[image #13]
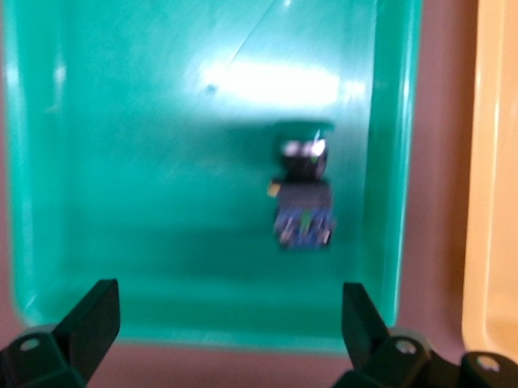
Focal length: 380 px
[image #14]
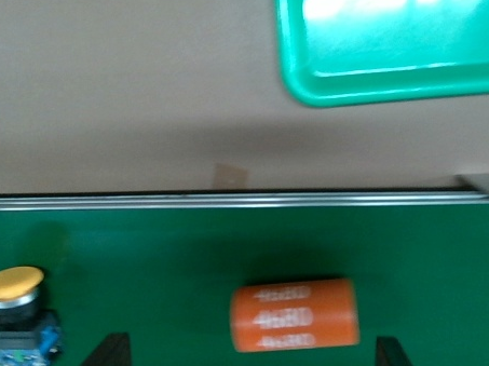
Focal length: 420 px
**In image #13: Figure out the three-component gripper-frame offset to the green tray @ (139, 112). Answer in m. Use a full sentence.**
The TCP reaches the green tray @ (139, 112) after a tool-frame translation of 0.070 m to the left, 0.076 m up and 0.105 m forward.

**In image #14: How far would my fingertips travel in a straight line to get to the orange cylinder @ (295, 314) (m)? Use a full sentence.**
The distance from the fingertips to the orange cylinder @ (295, 314) is 0.117 m.

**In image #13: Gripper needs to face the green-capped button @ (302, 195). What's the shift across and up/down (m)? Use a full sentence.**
For a straight-on approach to the green-capped button @ (302, 195), shift the end effector 0.037 m to the right and 0.026 m up.

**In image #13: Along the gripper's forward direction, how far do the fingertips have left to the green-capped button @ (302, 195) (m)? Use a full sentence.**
Projected onto the approach axis, the distance from the fingertips to the green-capped button @ (302, 195) comes to 0.069 m.

